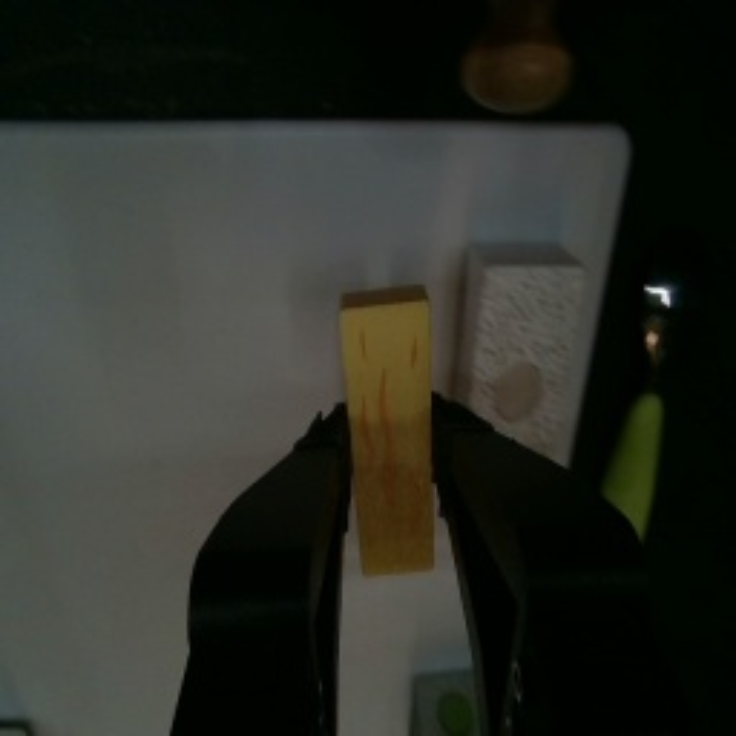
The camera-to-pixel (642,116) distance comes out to 16 cm.
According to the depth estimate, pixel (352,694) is 25 cm from the camera.
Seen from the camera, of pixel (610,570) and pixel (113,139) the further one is pixel (113,139).
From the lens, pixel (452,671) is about 25 cm away.
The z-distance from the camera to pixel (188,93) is 15 cm.
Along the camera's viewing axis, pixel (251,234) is 16 cm out.
